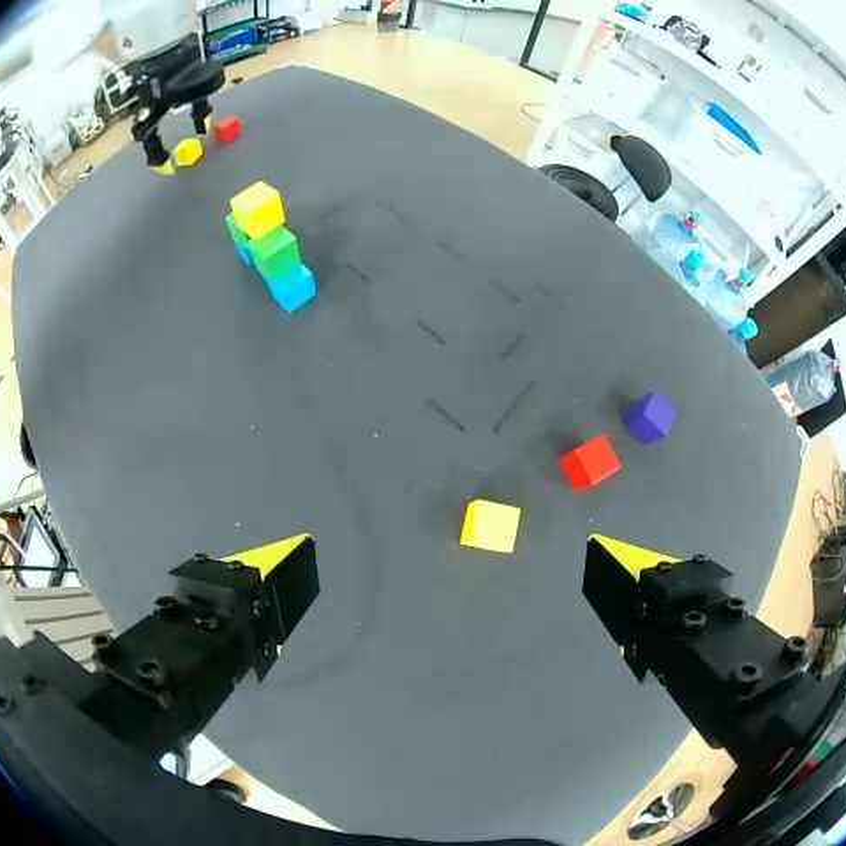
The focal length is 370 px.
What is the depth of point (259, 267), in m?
0.255
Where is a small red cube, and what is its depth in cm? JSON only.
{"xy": [228, 131], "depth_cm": 33.2}
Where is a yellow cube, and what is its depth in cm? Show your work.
Position in the image: (490, 527)
Edge pixels: (486, 548), (495, 503)
Apparent size = sqrt((495 - 486)^2 + (548 - 503)^2) = 46 px
Physical size: about 3.0 cm
Distance = focal length * physical size / apparent size = 370 * 3.0 / 46 = 24.1 cm
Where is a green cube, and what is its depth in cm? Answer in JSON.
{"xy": [274, 251], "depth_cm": 23.4}
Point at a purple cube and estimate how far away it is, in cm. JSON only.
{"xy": [651, 418], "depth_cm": 28.2}
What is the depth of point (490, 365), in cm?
30.3
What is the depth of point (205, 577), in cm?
6.2
